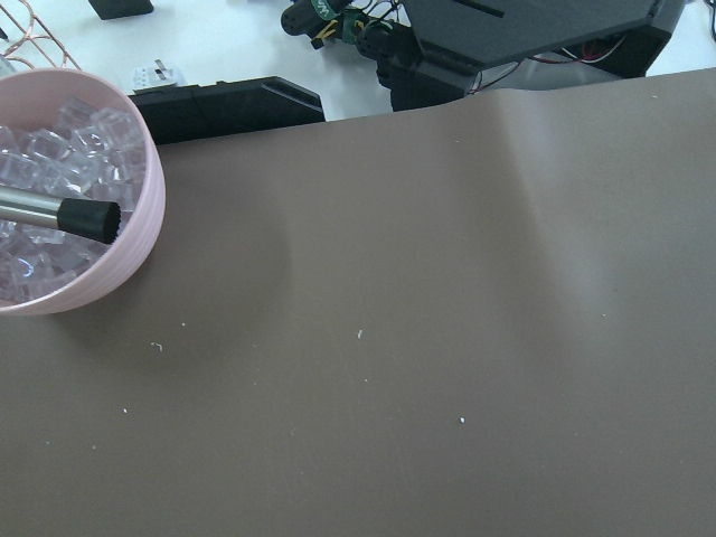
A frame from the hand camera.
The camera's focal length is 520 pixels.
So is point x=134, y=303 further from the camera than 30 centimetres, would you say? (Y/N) Y
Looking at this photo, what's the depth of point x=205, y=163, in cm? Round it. about 48 centimetres
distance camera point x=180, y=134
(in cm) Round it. about 49 centimetres
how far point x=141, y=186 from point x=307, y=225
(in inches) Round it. about 5 inches
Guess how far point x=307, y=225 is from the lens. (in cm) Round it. about 45 centimetres
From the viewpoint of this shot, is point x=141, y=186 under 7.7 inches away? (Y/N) N
